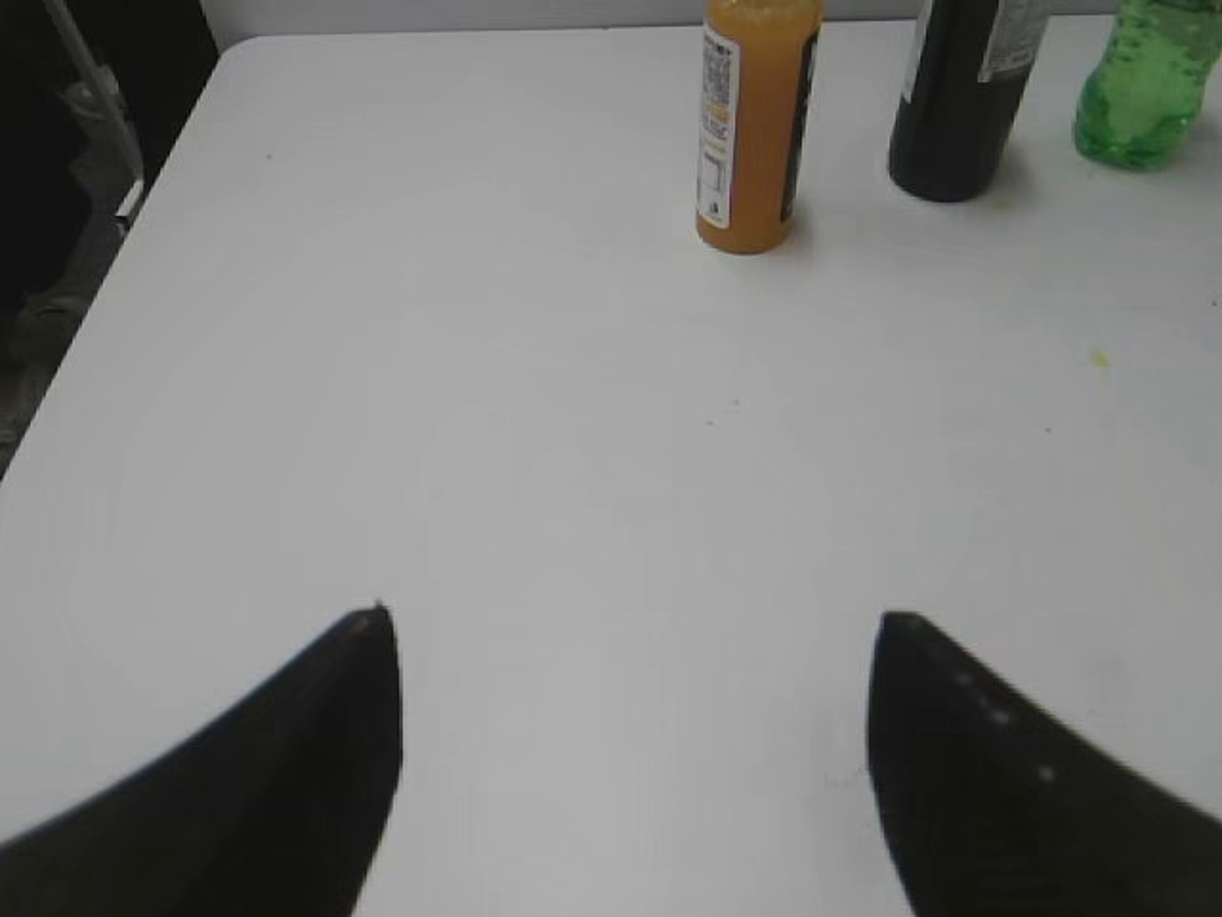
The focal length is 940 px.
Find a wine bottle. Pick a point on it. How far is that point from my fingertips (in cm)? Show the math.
Where the fingertips would meet: pixel (632, 704), depth ≈ 12.0 cm
Wine bottle: pixel (963, 98), depth ≈ 47.1 cm
Ahead = object depth - fingertip depth = 47.1 - 12.0 = 35.1 cm
Right of the fingertips ≈ 17.2 cm
Down from the fingertips ≈ -19.9 cm
Total distance = sqrt(ahead^2 + right^2 + down^2) = sqrt(35.1^2 + 17.2^2 + (-19.9)^2) = 43.9 cm
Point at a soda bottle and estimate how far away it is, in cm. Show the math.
Location: (1146, 86)
Edges: (1101, 59), (1203, 98)
Size in pixels = sqrt((1203 - 1101)^2 + (98 - 59)^2) = 109 px
Real size ≈ 5.6 cm
Distance = focal length * real size / size in pixels = 940 * 5.6 / 109 = 48.3 cm
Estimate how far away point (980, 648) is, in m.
0.352
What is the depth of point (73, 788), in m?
0.329
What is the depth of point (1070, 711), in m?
0.336
